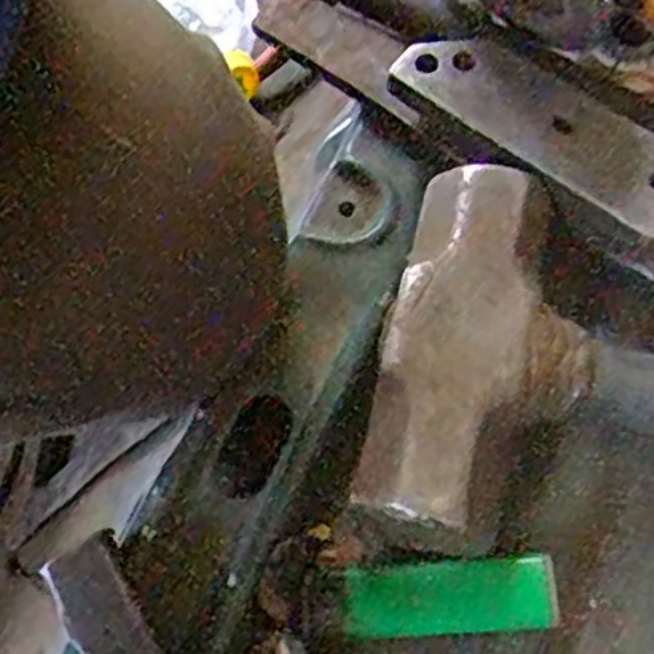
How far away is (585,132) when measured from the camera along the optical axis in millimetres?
310

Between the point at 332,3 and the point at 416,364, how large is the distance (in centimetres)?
17.8

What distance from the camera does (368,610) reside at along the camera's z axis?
0.941 ft

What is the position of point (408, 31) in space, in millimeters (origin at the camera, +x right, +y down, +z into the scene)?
(33, -118, 352)

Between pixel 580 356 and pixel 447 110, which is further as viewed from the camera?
pixel 447 110

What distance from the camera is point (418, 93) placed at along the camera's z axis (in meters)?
0.329

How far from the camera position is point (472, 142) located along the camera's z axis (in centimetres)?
32.3

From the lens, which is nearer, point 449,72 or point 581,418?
point 581,418

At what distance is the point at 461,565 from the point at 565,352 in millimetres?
75

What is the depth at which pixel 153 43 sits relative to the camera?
10.12 inches

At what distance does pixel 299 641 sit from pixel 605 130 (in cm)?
20.2

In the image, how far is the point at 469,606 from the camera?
0.921 ft

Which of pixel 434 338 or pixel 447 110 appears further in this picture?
pixel 447 110

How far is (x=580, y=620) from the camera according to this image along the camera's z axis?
283 mm

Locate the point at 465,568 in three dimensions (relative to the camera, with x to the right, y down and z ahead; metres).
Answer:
(0.044, 0.077, 0.282)

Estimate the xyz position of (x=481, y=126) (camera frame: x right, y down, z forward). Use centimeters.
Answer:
(5.5, -7.2, 31.6)

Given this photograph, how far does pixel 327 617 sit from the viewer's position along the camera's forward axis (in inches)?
11.31

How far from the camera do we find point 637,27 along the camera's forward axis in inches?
13.40

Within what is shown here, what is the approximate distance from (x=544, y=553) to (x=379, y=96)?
18.3cm

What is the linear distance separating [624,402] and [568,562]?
0.055 meters

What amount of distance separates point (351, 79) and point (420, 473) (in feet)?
0.572
